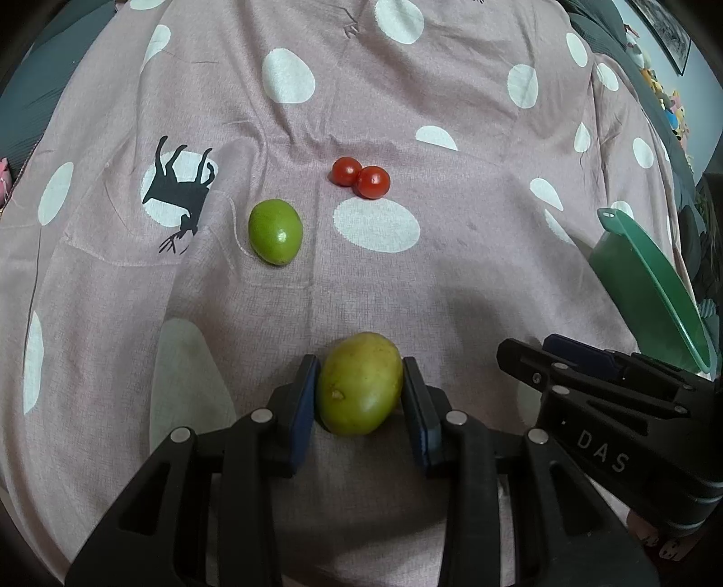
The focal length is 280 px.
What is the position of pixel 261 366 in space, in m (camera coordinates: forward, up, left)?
(0.118, -0.032, 0.046)

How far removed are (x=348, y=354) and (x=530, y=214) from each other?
0.769 feet

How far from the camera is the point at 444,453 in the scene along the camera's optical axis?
6.8cm

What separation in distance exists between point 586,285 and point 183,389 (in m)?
0.267

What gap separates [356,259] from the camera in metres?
0.178

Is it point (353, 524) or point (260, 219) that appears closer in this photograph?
point (353, 524)

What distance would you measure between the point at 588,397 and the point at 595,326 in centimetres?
14.2

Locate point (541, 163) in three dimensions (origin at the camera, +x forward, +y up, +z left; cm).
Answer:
(34.7, 21.7, -29.3)

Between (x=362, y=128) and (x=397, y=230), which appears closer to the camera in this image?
(x=397, y=230)

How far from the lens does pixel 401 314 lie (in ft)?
0.513

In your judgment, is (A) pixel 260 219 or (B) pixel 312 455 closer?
(B) pixel 312 455

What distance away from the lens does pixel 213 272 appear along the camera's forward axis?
120 mm

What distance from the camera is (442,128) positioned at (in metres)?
0.302

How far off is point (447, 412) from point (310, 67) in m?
0.317

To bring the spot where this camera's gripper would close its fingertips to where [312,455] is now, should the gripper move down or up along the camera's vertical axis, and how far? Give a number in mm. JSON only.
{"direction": "down", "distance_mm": 29}

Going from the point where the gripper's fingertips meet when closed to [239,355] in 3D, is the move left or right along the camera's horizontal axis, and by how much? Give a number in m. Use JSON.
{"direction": "left", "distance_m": 0.057}

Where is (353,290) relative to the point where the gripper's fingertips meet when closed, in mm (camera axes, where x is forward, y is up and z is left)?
(31, 38, 5)

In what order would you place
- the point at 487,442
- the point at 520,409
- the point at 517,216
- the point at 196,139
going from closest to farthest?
1. the point at 487,442
2. the point at 520,409
3. the point at 196,139
4. the point at 517,216

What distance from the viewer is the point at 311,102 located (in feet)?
0.721

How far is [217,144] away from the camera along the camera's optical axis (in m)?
0.190

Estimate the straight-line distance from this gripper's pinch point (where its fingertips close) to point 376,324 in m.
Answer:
0.028

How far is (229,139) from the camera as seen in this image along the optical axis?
0.630 ft

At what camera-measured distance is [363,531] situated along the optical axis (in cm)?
7.9

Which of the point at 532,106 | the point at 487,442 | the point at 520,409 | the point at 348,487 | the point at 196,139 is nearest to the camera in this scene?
the point at 487,442

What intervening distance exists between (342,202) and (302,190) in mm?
36

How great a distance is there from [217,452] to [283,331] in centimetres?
7.6

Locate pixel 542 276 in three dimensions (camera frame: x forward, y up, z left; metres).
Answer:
(0.199, 0.017, -0.152)
